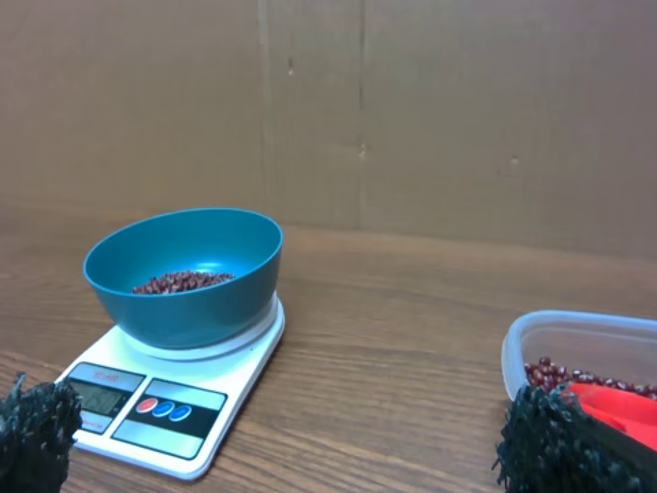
| estimated depth of the spot at [247, 374] | 14 inches |
| the spot at [605, 321] or the spot at [7, 86] nearer camera | The spot at [605, 321] |
| 3D dist the spot at [475, 97] to the spot at [472, 118] | 1 inch |
| distance camera to the spot at [561, 459] | 3 inches |
| lens-to-spot at [507, 200] distance | 23 inches |
